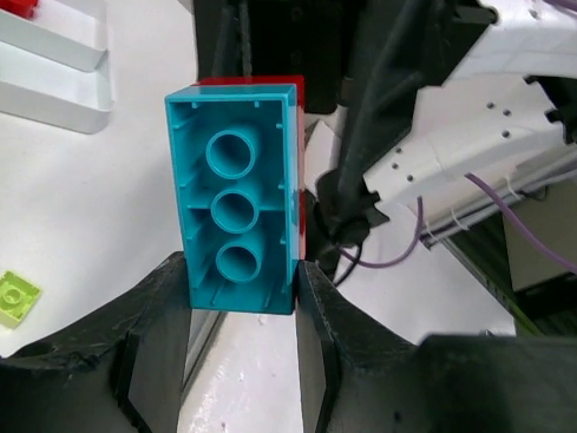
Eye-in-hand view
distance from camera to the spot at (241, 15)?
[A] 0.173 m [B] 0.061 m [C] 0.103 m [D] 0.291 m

[A]

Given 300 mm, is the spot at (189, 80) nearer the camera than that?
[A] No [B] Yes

[A]

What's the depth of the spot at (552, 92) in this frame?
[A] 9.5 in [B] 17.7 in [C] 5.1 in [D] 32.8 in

[B]

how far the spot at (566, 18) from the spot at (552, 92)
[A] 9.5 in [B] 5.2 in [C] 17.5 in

[B]

